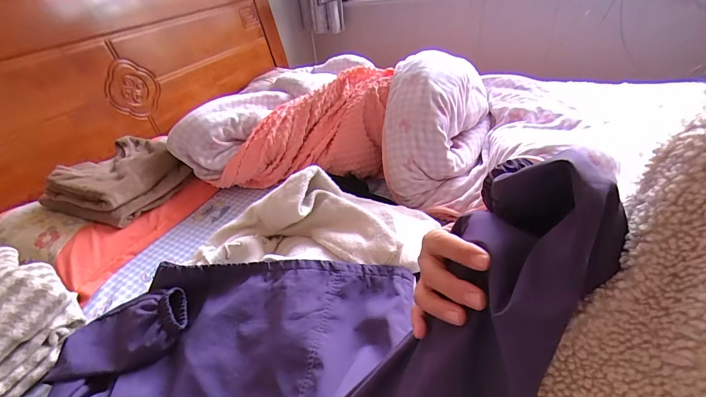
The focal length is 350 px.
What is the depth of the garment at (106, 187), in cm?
103.8
